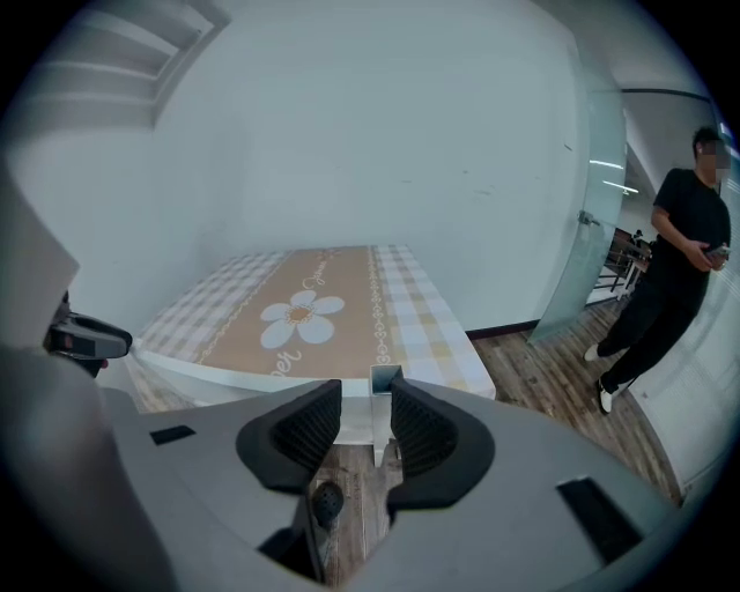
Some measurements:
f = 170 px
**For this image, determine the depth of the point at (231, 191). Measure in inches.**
~23.2 inches

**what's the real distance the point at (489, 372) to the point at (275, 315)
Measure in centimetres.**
~123.8 centimetres

